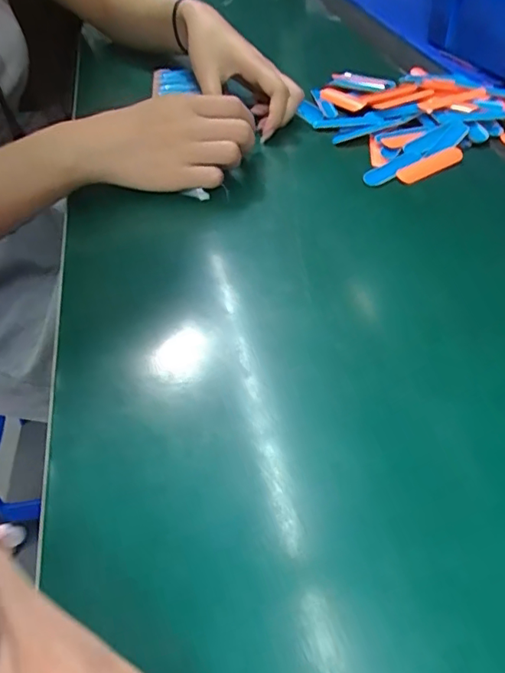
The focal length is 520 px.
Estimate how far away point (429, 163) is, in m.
0.412
